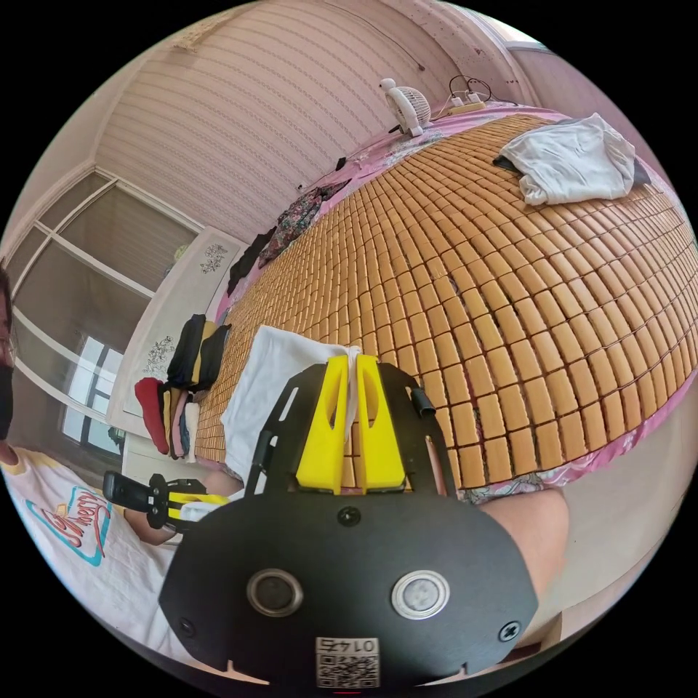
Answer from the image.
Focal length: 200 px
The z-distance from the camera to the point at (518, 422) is 5.5 inches.
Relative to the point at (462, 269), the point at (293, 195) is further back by 49.4 inches.
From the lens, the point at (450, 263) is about 9.8 inches away.
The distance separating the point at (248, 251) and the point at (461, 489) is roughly 71.1 inches.
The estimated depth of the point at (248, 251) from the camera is 54.9 inches.
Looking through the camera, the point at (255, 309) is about 29.4 inches away.
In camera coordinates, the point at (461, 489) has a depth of 6.1 inches.
